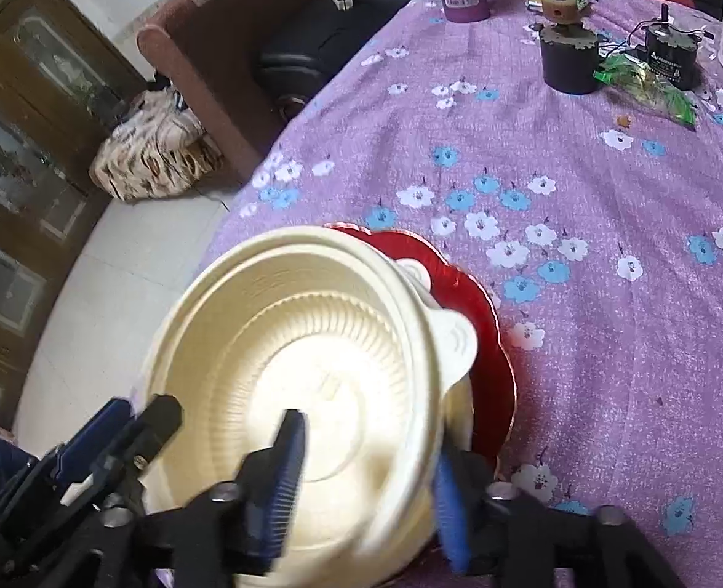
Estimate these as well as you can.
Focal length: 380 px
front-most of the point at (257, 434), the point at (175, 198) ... the point at (257, 434)
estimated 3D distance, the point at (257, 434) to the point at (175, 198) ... 215.5 centimeters
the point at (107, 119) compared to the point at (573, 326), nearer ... the point at (573, 326)
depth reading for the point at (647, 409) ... 15.9 centimeters
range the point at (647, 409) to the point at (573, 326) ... 6.7 centimeters
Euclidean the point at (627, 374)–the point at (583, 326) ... 4.0 centimeters
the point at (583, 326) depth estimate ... 19.4 centimeters
